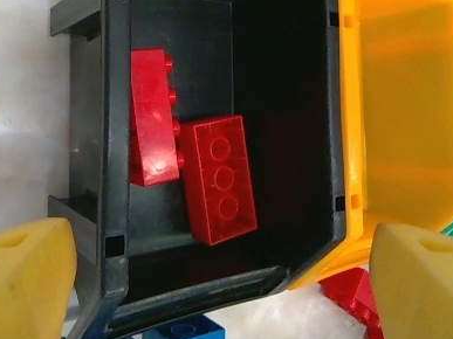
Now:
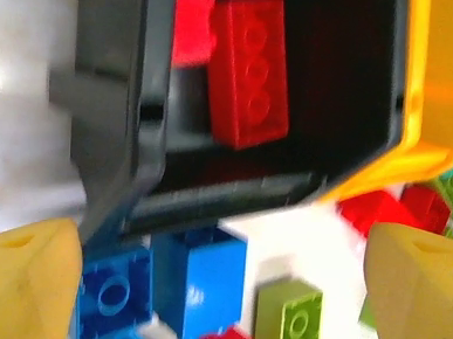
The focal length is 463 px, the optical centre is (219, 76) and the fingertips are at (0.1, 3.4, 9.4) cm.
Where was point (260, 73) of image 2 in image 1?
[227, 178]
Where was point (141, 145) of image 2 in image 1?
[107, 269]
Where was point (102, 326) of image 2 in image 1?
out of view
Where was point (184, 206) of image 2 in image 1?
[161, 307]
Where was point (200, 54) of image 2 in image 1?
[168, 174]
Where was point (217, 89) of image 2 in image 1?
[191, 196]
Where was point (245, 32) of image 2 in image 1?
[210, 146]
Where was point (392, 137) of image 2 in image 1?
[336, 233]
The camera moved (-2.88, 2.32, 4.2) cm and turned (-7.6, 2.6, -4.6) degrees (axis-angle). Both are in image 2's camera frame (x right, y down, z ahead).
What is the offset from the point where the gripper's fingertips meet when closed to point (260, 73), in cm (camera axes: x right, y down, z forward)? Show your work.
Match in image 1: (227, 178)
Lens distortion: small
With the camera's turn undone = (227, 178) rotated by (7.6, -2.6, 4.6) degrees = (200, 115)
Parallax in x = 200 − 260 = -60 px
Pixels from centre = 200 − 219 = -19 px
Depth = (focal length × move right − pixels from centre × move ahead) ÷ parallax = (463 × (-2.88) − (-19) × 4.2) ÷ (-60) = (-1333.44 − (-79.8)) ÷ (-60) = -1253.64 ÷ (-60) = 20.9 cm
Right of the camera = (x − centre x) × depth ÷ focal length = (260 − 219) × 20.9 ÷ 463 = 1.9 cm
Down from the camera = (y − centre y) × depth ÷ focal length = (73 − 76) × 20.9 ÷ 463 = -0.1 cm
Offset = (right, down, depth) − fingertips = (1.9, -0.1, 20.9) − (0.1, 3.4, 9.4) = (1.8, -3.5, 11.5) cm
Is that point where the fingertips would close? no
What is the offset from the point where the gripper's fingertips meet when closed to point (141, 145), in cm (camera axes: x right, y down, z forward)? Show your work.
Match in image 1: (107, 269)
Lens distortion: small
With the camera's turn undone = (107, 269) rotated by (7.6, -2.6, 4.6) degrees = (78, 192)
Parallax in x = 78 − 141 = -63 px
Pixels from centre = 78 − 219 = -141 px
Depth = (focal length × move right − pixels from centre × move ahead) ÷ parallax = (463 × (-2.88) − (-141) × 4.2) ÷ (-63) = (-1333.44 − (-592.2)) ÷ (-63) = -741.24 ÷ (-63) = 11.8 cm
Right of the camera = (x − centre x) × depth ÷ focal length = (141 − 219) × 11.8 ÷ 463 = -2.0 cm
Down from the camera = (y − centre y) × depth ÷ focal length = (145 − 76) × 11.8 ÷ 463 = 1.8 cm
Offset = (right, down, depth) − fingertips = (-2.0, 1.8, 11.8) − (0.1, 3.4, 9.4) = (-2.1, -1.6, 2.4) cm
Is that point where the fingertips would close? no
